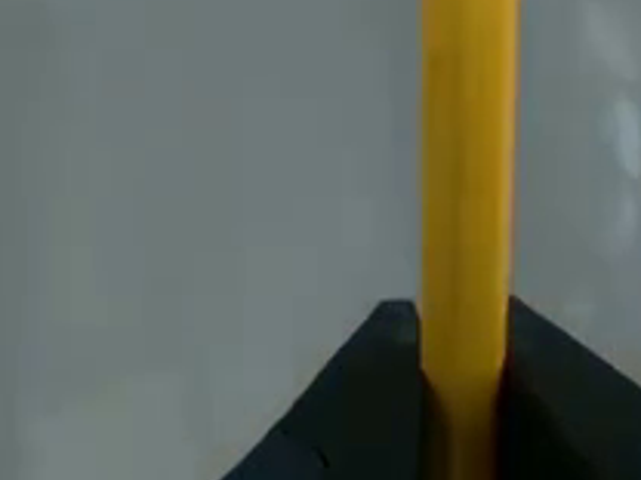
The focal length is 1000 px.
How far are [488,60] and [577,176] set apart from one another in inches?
4.03

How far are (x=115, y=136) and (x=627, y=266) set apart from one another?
9.2cm

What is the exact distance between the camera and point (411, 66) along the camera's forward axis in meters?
0.162

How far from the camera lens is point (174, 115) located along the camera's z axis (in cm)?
15.2

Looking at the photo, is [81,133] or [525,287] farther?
[525,287]

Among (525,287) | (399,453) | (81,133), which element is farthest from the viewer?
(525,287)

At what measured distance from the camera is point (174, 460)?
6.26 inches

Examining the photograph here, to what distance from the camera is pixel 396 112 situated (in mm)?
162

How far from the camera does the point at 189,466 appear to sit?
0.524ft

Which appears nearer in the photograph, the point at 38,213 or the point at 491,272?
the point at 491,272

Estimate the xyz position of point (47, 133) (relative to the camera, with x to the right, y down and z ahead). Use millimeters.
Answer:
(-40, -16, 148)

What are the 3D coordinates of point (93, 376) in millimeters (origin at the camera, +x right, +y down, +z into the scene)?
(-34, 21, 154)

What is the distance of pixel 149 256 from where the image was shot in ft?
0.505

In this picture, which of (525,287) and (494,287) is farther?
(525,287)

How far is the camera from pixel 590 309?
17.6cm

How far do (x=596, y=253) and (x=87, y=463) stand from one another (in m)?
0.092

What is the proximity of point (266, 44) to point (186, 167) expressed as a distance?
0.023 meters

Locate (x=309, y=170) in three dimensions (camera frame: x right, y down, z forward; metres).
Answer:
(-0.002, -0.011, 0.159)

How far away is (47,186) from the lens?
0.489 ft

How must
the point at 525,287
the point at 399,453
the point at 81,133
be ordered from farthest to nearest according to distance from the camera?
the point at 525,287 > the point at 81,133 > the point at 399,453

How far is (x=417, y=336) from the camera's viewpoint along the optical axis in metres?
0.094

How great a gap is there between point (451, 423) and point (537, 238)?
0.091 metres

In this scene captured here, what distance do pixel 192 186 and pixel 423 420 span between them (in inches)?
3.31
